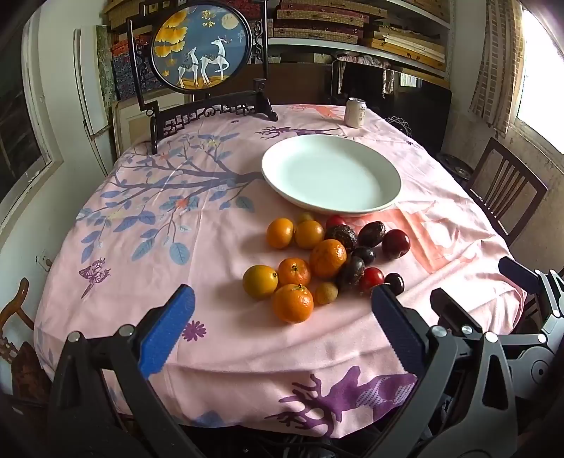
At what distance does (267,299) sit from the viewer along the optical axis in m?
0.225

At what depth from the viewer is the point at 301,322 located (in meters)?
0.205

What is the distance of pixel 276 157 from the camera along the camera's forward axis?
0.402m

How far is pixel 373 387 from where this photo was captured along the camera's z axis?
0.145 meters

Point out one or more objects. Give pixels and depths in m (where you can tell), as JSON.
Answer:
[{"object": "red plum", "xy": [395, 243], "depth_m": 0.248}, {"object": "white plate", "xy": [384, 165], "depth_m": 0.388}, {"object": "dark stand", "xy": [200, 49], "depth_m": 0.420}, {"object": "drink can", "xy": [356, 112], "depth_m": 0.563}, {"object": "wooden chair", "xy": [508, 190]}]

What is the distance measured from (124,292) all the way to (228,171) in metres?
0.285

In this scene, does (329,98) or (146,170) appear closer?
(146,170)

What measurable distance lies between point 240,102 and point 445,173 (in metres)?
0.622

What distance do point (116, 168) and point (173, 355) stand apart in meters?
0.495

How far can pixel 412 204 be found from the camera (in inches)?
13.41

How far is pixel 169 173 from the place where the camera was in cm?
40.9

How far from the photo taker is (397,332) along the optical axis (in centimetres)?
7.7

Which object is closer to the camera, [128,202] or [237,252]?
[237,252]

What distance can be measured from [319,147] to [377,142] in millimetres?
194

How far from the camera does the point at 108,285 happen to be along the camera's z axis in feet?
0.710

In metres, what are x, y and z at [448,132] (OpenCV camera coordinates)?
(1.275, -0.699, 1.185)

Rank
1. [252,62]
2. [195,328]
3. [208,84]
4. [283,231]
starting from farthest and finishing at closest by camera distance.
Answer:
1. [252,62]
2. [208,84]
3. [283,231]
4. [195,328]

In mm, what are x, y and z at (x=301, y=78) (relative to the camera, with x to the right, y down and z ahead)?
(117, -864, 1082)
